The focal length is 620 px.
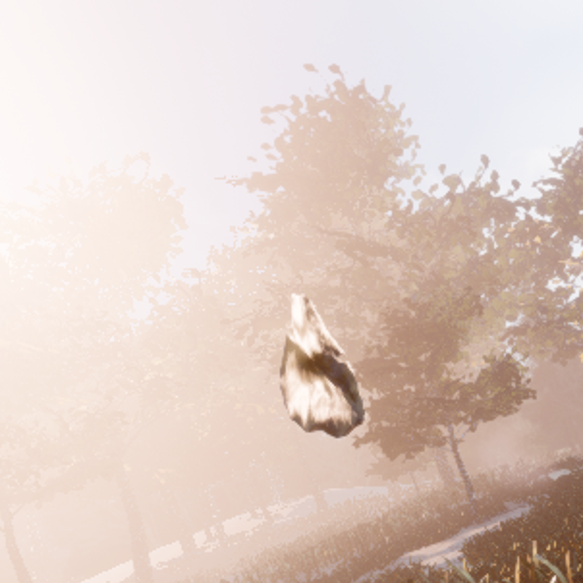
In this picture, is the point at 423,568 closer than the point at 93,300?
Yes

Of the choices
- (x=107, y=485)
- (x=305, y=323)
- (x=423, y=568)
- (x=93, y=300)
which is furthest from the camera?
(x=107, y=485)

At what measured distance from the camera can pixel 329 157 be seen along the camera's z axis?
4165 centimetres

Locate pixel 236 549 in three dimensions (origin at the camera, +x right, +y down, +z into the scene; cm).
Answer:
(-563, 2728, 6302)

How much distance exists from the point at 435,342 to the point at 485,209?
18570 mm

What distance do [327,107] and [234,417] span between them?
123 ft

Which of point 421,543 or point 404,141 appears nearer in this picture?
point 421,543

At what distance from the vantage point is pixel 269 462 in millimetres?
75541

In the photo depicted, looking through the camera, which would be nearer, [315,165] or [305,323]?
[305,323]

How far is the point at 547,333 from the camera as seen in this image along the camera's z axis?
140ft

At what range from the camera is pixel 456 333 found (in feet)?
78.1

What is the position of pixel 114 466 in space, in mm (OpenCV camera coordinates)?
(-13949, 14449, 50976)

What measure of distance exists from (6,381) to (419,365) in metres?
33.0

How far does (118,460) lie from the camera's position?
177 ft

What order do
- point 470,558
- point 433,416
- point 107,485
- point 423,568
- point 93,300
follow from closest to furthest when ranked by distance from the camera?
point 470,558 < point 423,568 < point 433,416 < point 93,300 < point 107,485

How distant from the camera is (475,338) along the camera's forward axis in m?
42.4

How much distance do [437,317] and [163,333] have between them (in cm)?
3185

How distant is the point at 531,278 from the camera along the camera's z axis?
3942cm

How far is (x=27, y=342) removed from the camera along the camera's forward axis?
148 feet

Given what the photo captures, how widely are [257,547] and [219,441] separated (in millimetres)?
19528

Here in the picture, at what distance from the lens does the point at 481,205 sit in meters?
38.4

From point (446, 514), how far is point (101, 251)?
3918cm

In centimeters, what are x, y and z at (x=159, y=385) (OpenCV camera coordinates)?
(-991, 762, 4943)
